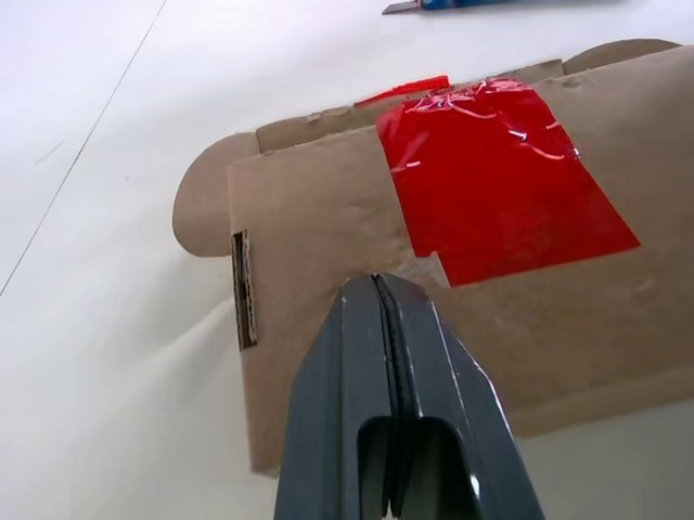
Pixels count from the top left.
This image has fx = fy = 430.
Can I get the width of the red tape at (x=498, y=172)? Tell me briefly. A grasp on the red tape at (x=498, y=172) requires a jaw opening of about 5.2 centimetres.
